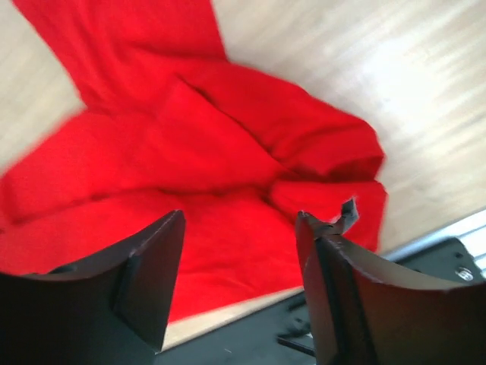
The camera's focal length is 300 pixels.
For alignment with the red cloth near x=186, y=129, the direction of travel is left.
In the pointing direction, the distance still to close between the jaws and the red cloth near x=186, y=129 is 5.4 in.
